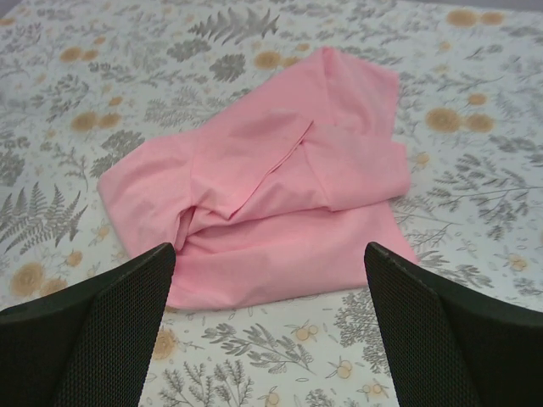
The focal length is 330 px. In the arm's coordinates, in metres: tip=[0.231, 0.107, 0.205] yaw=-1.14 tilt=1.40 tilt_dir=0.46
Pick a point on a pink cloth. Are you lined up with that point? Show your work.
Pink cloth: at (266, 197)
Where the gripper would land, going straight down: (298, 329)
Gap right in the image: about -0.026 m
Gap up in the image: about 0.124 m
Image right, in the arm's axes = (cos(yaw), sin(yaw)) = (cos(-1.14), sin(-1.14)) = (0.418, -0.909)
Image up, in the arm's axes = (-sin(yaw), cos(yaw)) = (0.909, 0.418)
Move = gap right * image right + gap up * image up = -0.026 * (0.418, -0.909) + 0.124 * (0.909, 0.418) = (0.102, 0.075) m
Goal = tip + move = (0.231, 0.107) + (0.102, 0.075) = (0.333, 0.182) m
Length of the move = sqrt(0.102^2 + 0.075^2) = 0.127 m
Lined up (within 0.02 m)? 0.127 >= 0.02, so no
